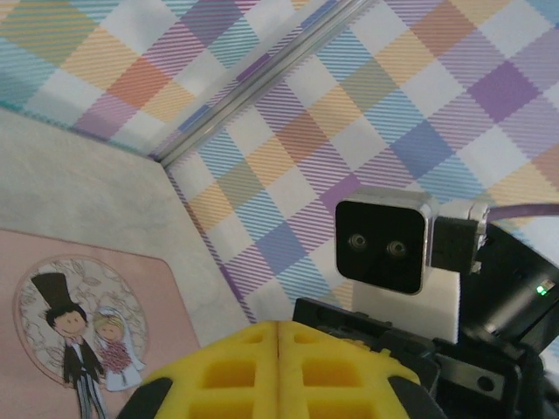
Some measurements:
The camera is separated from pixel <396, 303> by 15.9 cm.
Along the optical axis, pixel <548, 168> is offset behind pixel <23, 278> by 36.4 cm.
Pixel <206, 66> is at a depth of 67.4 cm.
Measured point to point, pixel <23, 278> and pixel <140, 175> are 45.5 cm apart.
